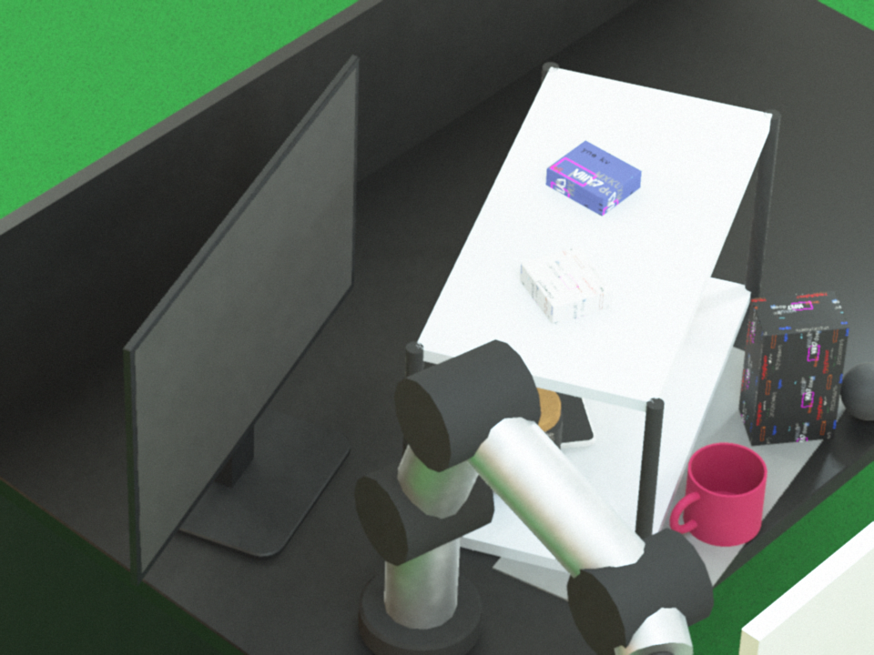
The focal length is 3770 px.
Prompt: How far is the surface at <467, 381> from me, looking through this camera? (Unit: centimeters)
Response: Roughly 372 centimeters.

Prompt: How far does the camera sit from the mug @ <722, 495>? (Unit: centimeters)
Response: Roughly 411 centimeters.

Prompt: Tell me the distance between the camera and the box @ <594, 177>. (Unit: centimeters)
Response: Roughly 416 centimeters.

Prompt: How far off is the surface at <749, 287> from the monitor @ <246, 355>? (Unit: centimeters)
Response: Roughly 69 centimeters.

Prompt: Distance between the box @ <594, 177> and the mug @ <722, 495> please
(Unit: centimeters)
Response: Roughly 38 centimeters.

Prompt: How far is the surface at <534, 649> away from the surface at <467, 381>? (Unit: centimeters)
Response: Roughly 43 centimeters.

